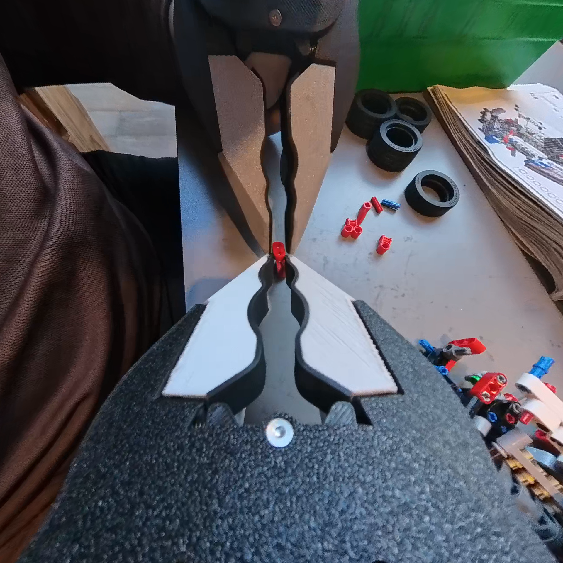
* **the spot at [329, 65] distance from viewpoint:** 124 mm.
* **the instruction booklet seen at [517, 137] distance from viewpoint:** 244 mm.
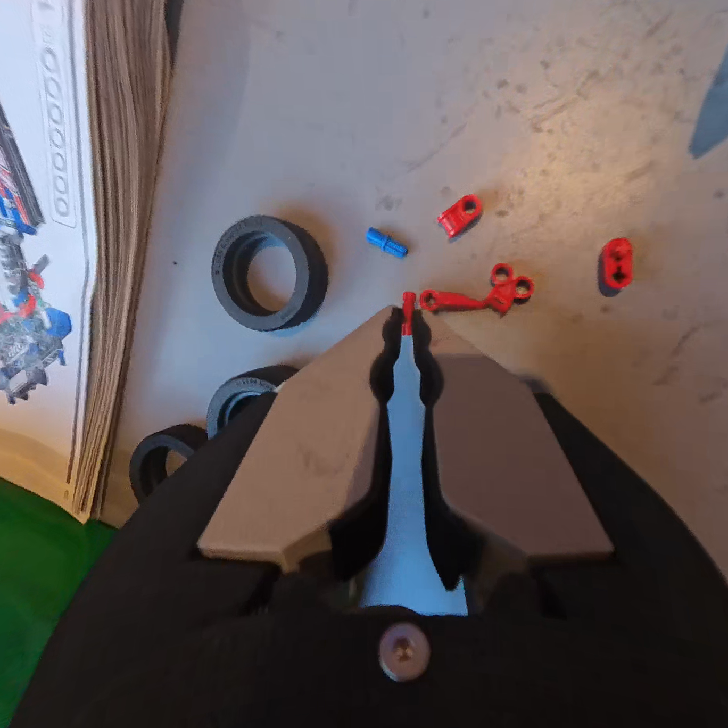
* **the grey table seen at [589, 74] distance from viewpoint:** 125 mm.
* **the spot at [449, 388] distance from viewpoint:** 95 mm.
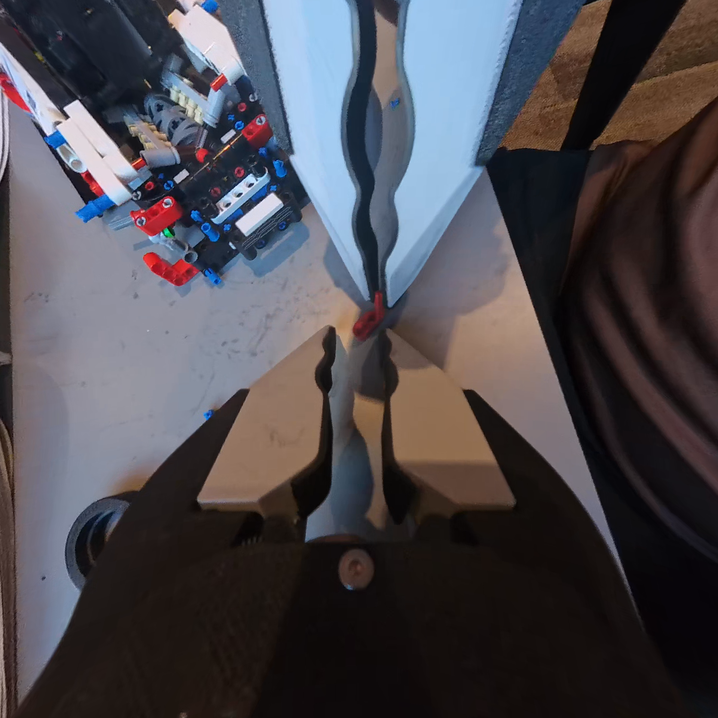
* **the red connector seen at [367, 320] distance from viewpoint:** 153 mm.
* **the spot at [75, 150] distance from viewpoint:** 138 mm.
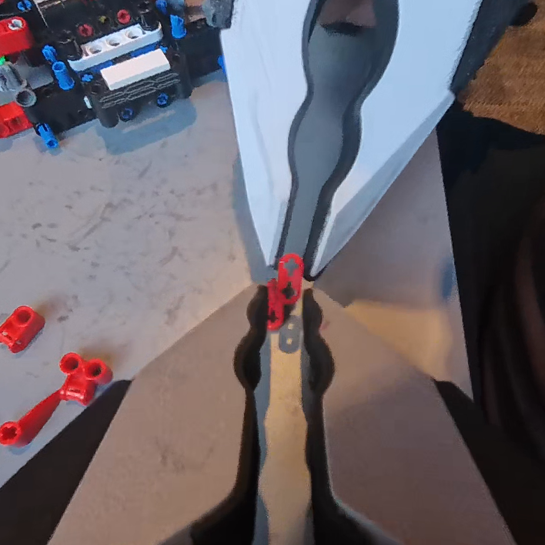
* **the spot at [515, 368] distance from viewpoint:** 222 mm.
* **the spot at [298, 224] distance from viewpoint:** 191 mm.
